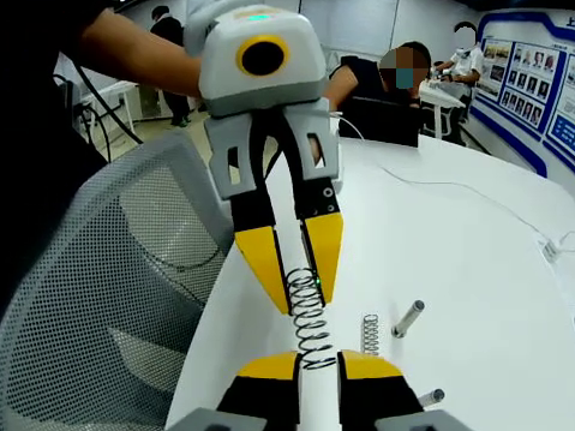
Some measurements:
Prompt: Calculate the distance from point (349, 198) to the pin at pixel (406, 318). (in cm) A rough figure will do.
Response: Around 24 cm, point to point.

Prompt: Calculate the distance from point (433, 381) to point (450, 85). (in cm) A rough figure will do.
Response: Around 281 cm, point to point.

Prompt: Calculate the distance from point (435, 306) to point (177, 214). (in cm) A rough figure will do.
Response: Around 33 cm, point to point.

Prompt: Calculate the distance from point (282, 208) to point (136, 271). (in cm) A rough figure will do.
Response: Around 23 cm, point to point.

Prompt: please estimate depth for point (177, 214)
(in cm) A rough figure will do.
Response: Its depth is about 29 cm.

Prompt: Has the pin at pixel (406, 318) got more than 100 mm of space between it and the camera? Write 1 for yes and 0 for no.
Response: 1

